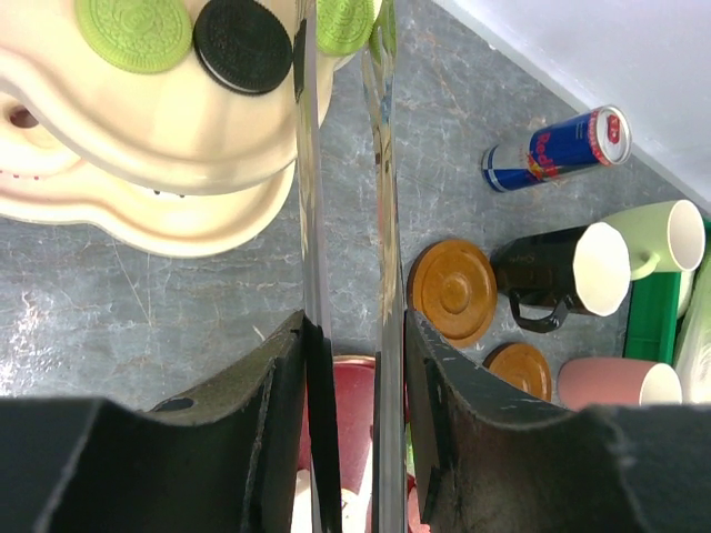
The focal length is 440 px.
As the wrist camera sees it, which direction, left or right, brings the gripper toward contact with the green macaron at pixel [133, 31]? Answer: Left
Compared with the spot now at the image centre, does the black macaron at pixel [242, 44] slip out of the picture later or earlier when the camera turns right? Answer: Earlier
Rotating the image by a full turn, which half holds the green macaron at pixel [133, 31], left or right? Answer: Left
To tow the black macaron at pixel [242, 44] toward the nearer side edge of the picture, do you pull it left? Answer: Yes
